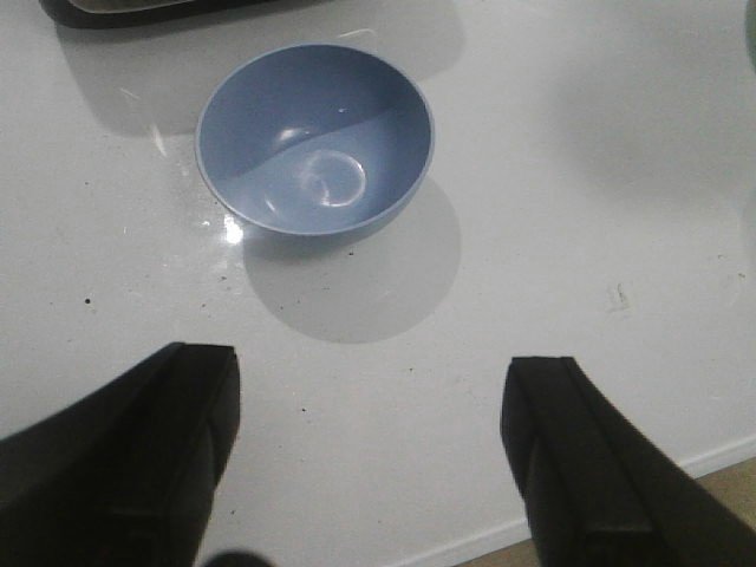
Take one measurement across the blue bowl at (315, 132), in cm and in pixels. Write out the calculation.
True size ≈ 13.2 cm
Opposite edges: (196, 139), (432, 139)
Apparent size = 432 - 196 = 236 px
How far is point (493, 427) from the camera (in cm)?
31.2
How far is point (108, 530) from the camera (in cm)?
7.5
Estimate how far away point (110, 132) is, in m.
0.398
